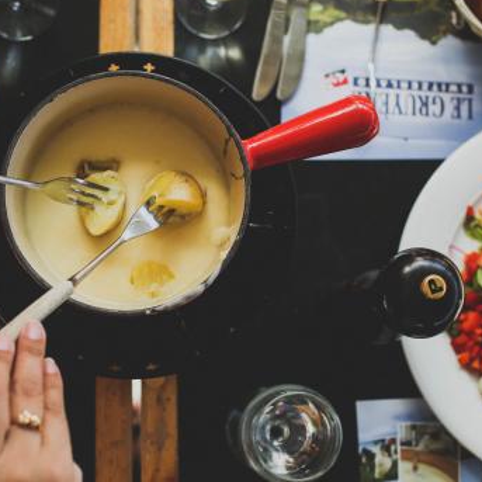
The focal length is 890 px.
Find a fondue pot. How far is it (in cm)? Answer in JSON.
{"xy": [215, 132], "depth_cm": 73.6}
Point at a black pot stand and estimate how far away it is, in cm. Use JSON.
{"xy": [156, 329], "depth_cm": 78.6}
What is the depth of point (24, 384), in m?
0.653
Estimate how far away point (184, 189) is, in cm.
74.2
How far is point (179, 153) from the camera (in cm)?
77.3
